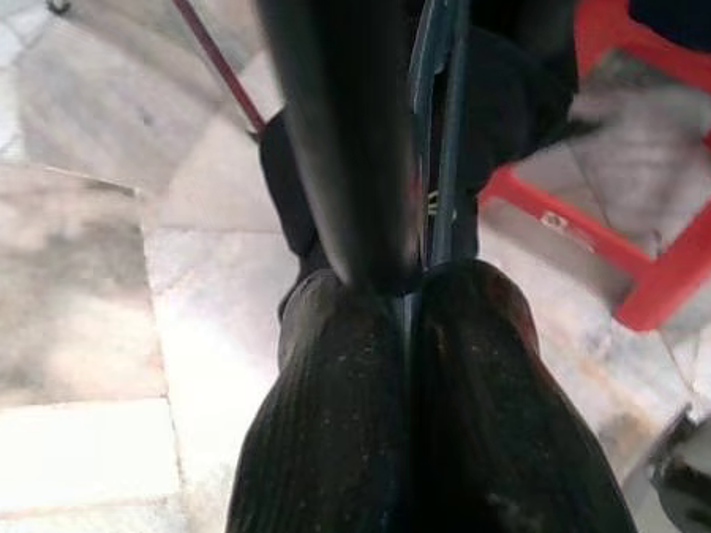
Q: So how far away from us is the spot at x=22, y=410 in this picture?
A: 75.8 centimetres
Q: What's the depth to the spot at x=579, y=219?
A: 79.2 centimetres
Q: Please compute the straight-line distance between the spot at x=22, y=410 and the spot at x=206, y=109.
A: 47.8 centimetres
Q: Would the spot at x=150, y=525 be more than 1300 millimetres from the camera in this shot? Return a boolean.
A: False
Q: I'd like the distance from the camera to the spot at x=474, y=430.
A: 6.1 centimetres
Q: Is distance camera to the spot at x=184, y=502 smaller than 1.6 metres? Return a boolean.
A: True
